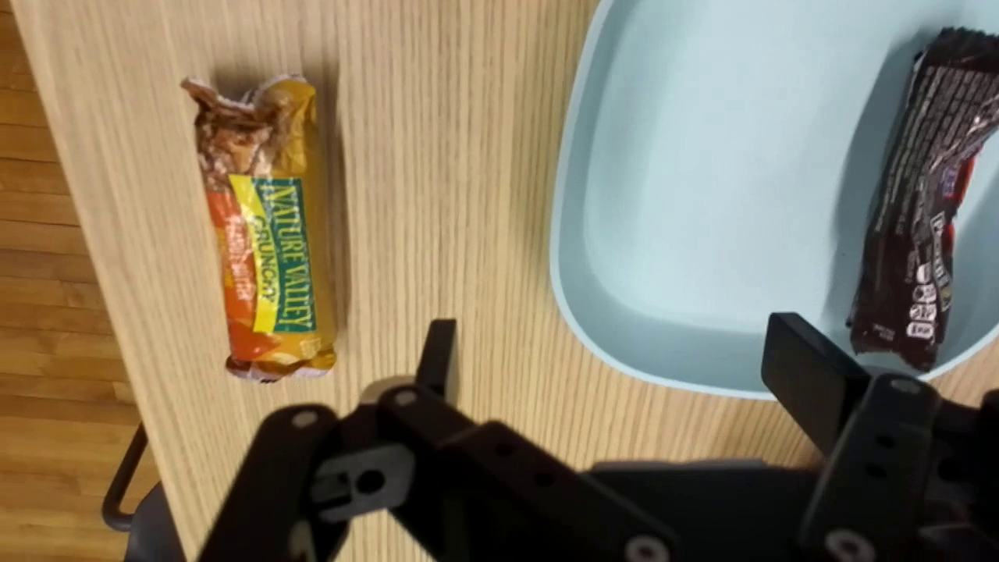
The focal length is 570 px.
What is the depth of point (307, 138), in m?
0.203
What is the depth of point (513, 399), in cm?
27.8
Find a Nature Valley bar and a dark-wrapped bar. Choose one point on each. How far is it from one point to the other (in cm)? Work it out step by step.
Nature Valley bar: pixel (265, 250), depth ≈ 21.2 cm
Dark-wrapped bar: pixel (913, 218), depth ≈ 19.9 cm
Gap in the image plane ≈ 23.2 cm
Depth gap = 21.2 − 19.9 = 1.3 cm
Total distance = √(gap in the image plane² + depth gap²) = √(23.2² + 1.3²) = 23.2 cm
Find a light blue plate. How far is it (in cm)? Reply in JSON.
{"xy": [702, 196], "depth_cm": 22.8}
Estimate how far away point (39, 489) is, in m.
1.321
